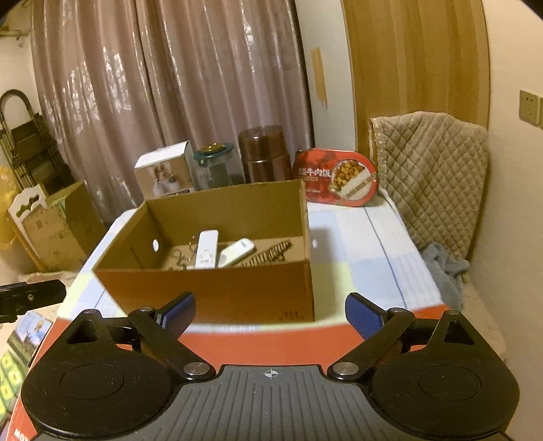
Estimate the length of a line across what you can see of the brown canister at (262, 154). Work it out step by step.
Actual size: about 10.6 cm
Opposite edges: (241, 158), (287, 150)
Apparent size = sqrt((287 - 241)^2 + (158 - 150)^2) = 47 px
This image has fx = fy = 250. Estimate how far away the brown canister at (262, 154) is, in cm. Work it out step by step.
Depth = focal length * actual size / apparent size = 250 * 10.6 / 47 = 56.4 cm
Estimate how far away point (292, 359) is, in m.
0.32
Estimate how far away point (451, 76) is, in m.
0.48
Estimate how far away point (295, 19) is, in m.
0.98
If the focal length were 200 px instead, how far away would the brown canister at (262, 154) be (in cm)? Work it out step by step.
Depth = focal length * actual size / apparent size = 200 * 10.6 / 47 = 45.1 cm
